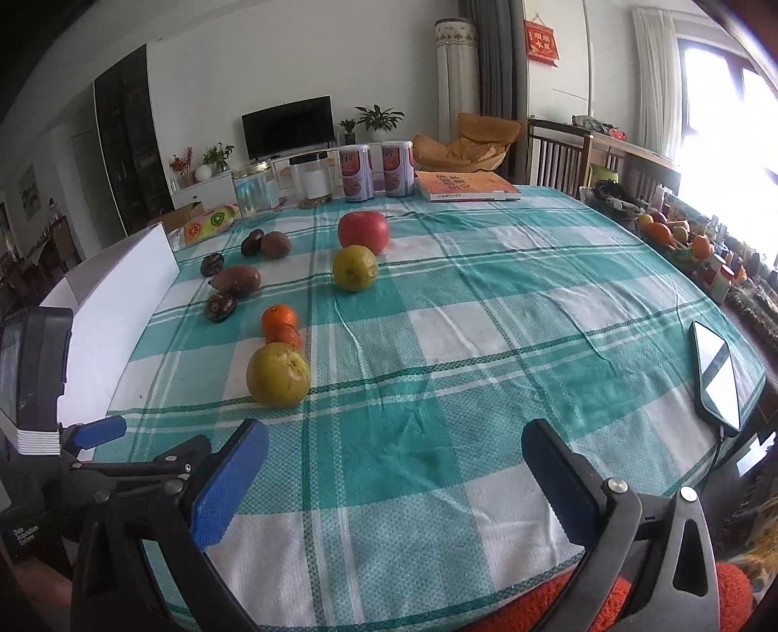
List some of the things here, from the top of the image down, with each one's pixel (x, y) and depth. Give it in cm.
- green potted plant: [378, 121], 230.9 cm
- green potted plant: [348, 125], 231.5 cm
- black television: [268, 132], 219.9 cm
- tan leather chair: [483, 143], 194.6 cm
- green potted plant: [217, 156], 218.3 cm
- white red can: [355, 160], 51.9 cm
- white red can: [398, 168], 54.7 cm
- orange book: [480, 185], 56.4 cm
- red apple: [370, 229], 35.6 cm
- brown oval fruit: [274, 244], 39.3 cm
- brown oval fruit: [251, 246], 41.5 cm
- brown oval fruit: [212, 264], 38.4 cm
- yellow-green round fruit: [355, 268], 30.3 cm
- brown oval fruit: [240, 281], 31.6 cm
- brown oval fruit: [218, 306], 29.8 cm
- yellow-green round fruit: [277, 376], 19.1 cm

